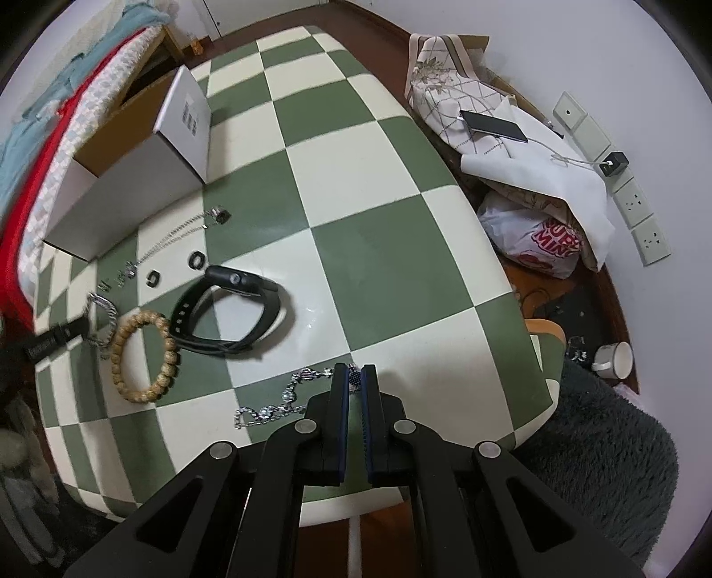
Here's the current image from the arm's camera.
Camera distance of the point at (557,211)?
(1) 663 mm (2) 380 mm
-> (2) 380 mm
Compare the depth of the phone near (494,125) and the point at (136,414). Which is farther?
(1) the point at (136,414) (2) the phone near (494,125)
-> (2) the phone near (494,125)
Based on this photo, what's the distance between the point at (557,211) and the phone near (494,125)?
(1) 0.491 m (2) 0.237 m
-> (2) 0.237 m
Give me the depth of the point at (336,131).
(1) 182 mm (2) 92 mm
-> (1) 182 mm
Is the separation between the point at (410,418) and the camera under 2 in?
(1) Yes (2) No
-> (2) No
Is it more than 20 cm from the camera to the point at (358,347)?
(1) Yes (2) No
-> (2) No
